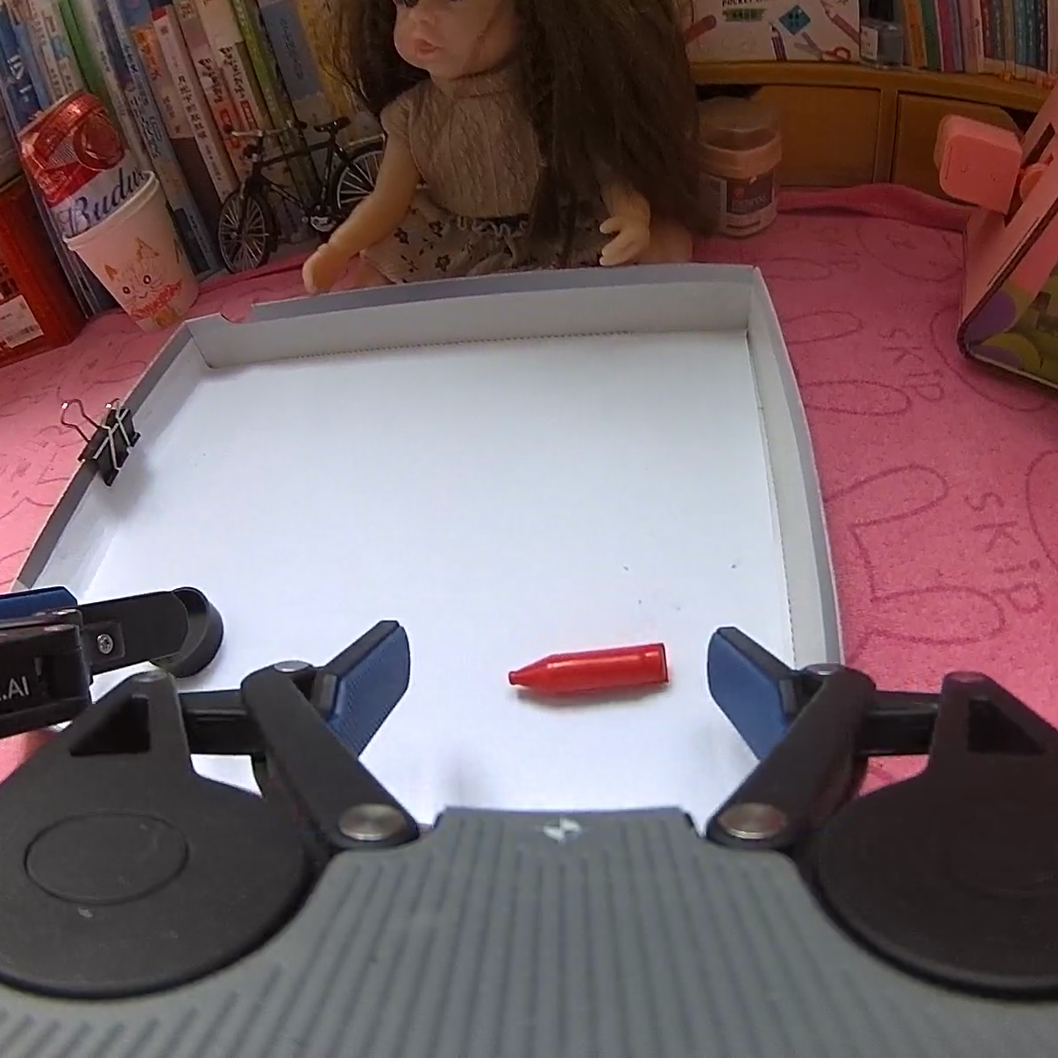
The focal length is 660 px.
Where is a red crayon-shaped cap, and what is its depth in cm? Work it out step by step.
Pixel: (592, 669)
Endpoints: (509, 681), (666, 663)
Size in the image = √((666 - 509)² + (681 - 663)²) = 158 px
Real size ≈ 4.6 cm
Distance from the camera = focal length × real size / size in the image = 660 × 4.6 / 158 = 19.2 cm
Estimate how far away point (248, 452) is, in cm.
28.0
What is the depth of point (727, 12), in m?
0.303
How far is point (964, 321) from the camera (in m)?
0.243
